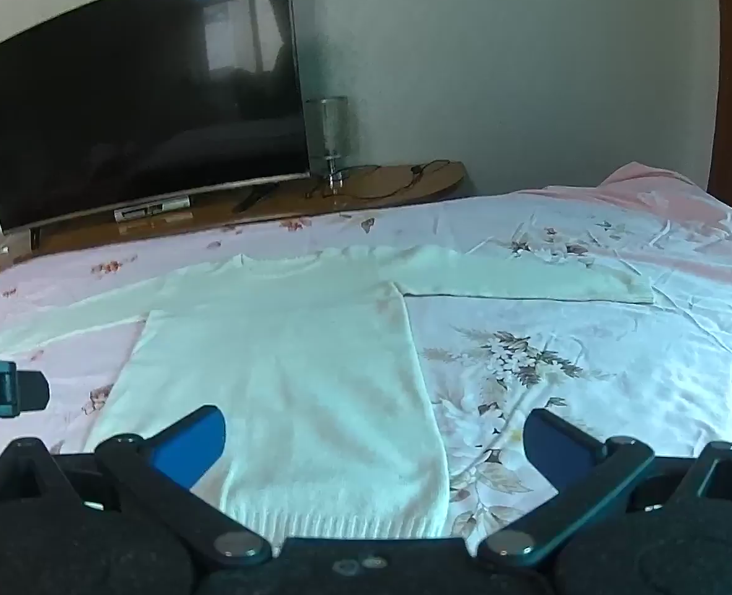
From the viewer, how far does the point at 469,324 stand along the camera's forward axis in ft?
1.862

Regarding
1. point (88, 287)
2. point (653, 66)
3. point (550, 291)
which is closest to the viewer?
point (550, 291)

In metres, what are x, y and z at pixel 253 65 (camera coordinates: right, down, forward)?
(-0.325, -0.665, 1.177)

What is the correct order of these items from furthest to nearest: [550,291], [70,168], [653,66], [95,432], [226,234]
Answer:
[653,66], [70,168], [226,234], [550,291], [95,432]

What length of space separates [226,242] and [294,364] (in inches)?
18.26

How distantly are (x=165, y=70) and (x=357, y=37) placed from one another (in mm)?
639

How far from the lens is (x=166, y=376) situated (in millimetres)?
509

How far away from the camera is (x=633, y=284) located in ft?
2.005

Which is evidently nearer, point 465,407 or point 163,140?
point 465,407

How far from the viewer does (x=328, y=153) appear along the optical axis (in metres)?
1.457

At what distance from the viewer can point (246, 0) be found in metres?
1.075

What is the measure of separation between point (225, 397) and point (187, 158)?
1.063m

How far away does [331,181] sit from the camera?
58.15 inches

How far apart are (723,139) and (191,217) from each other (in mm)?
2045

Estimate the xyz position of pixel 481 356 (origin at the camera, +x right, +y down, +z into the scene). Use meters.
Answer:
(0.131, 0.067, 0.511)

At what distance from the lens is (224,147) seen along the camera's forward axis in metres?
1.296

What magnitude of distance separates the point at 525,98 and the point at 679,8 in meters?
0.869

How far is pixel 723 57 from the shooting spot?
126.5cm

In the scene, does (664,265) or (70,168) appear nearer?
(664,265)

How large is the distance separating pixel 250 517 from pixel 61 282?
724 millimetres

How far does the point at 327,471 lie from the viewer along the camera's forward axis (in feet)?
1.226

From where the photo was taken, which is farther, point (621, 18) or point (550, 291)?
point (621, 18)

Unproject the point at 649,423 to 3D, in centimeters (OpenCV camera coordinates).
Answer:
(27.8, 12.4, 38.0)
